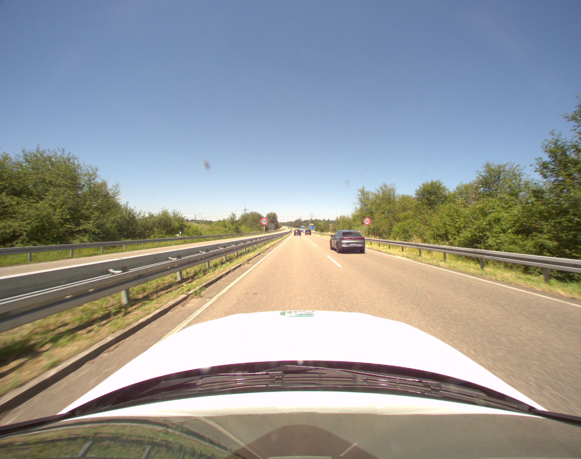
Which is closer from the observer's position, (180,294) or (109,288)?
(109,288)

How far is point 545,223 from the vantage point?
8438 millimetres

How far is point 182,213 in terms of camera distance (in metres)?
31.9

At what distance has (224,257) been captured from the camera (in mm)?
10334

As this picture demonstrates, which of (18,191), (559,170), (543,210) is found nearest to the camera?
(559,170)

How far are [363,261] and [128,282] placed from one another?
8.79 meters

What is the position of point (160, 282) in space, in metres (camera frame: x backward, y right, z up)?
(-5.93, -3.67, -1.47)

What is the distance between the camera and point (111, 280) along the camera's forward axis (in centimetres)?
363

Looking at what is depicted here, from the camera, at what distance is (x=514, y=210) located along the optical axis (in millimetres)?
10053

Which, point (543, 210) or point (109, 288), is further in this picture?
point (543, 210)

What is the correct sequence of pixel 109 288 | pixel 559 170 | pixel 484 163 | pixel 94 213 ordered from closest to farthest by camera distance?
pixel 109 288 → pixel 559 170 → pixel 484 163 → pixel 94 213

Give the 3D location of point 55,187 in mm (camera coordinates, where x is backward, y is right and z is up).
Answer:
(-18062, -19900, 3357)

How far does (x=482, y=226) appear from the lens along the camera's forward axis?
1080 centimetres

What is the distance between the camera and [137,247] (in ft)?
67.9

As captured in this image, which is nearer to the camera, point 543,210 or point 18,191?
point 543,210

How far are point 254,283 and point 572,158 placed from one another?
12.5m

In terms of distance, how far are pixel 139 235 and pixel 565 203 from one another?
34.2 meters

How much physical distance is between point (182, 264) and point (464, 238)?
13.2 m

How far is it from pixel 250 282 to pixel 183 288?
5.80ft

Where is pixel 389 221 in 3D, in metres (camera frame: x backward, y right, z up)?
(-23.71, 10.33, 0.74)

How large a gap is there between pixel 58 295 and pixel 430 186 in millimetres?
22474

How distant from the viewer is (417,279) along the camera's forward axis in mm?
6350

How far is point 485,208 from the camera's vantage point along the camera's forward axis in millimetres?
11915
